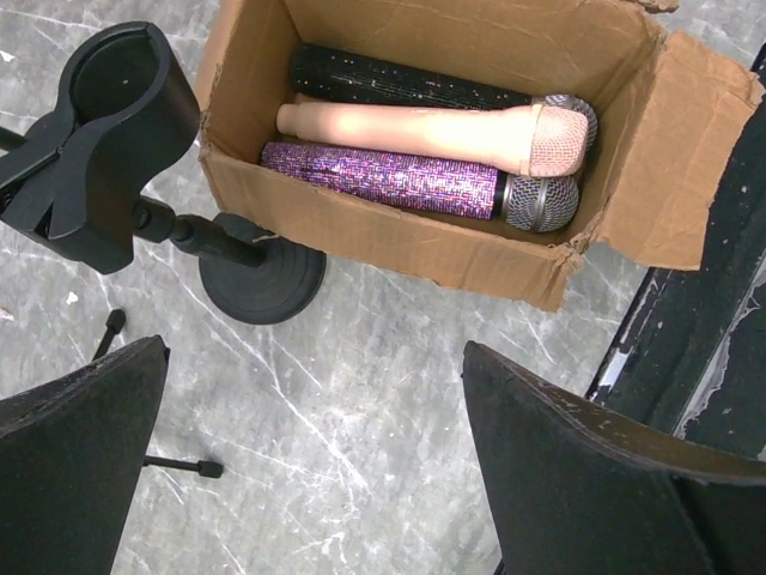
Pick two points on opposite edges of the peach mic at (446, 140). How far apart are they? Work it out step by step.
Real size: about 21.0 cm
Endpoints: (303, 140), (587, 140)
Apparent size = 587 - 303 = 284 px
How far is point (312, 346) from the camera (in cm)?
43.6
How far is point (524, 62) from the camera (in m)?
0.358
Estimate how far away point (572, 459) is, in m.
0.081
